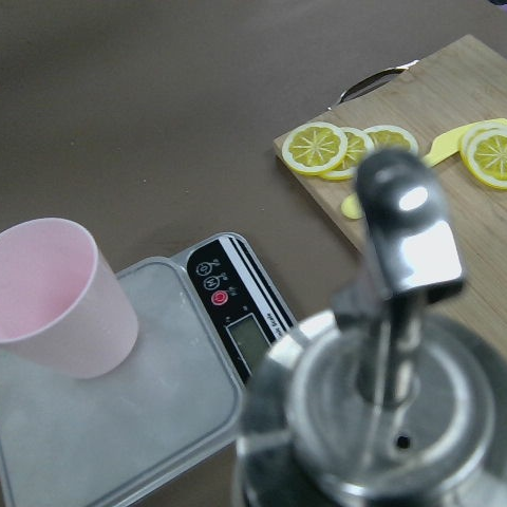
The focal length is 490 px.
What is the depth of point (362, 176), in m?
0.112
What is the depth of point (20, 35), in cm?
58.7
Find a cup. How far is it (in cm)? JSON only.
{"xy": [56, 335], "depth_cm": 24.6}
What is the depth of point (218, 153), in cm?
46.0
